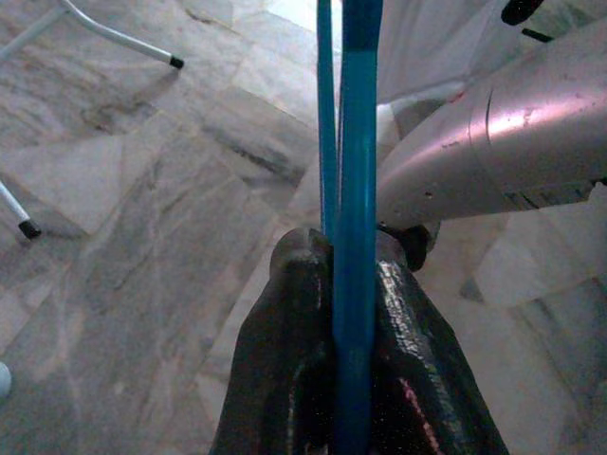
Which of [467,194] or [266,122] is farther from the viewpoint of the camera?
[266,122]

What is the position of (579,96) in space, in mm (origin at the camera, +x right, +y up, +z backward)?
(137, 66, -192)

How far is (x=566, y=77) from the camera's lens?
0.20m

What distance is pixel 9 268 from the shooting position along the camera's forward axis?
71.9 centimetres

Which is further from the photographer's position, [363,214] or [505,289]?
[505,289]

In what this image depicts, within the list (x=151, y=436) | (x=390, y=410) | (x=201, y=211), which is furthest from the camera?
(x=201, y=211)

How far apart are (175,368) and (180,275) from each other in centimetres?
17.1

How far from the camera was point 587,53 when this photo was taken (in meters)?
0.20

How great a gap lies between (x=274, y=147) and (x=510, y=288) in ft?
2.00

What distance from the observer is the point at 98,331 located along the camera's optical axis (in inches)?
27.22

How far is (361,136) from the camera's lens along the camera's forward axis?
0.216 feet

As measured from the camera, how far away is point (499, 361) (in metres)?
0.78

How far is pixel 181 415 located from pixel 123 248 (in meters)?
0.33

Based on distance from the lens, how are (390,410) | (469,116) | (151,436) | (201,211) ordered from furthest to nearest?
(201,211)
(151,436)
(469,116)
(390,410)

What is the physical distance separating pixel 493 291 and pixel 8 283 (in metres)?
0.97

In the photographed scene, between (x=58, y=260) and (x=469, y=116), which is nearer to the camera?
(x=469, y=116)

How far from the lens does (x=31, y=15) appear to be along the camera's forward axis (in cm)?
94.8

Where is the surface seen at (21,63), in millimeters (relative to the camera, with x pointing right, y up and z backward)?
(-667, 383, -893)

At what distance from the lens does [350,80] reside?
2.66 inches

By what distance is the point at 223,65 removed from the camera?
95.4 cm

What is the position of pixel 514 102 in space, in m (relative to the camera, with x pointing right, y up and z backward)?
(0.120, 0.072, -0.220)

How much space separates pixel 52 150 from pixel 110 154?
0.401 feet

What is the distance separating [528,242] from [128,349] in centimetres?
87.1
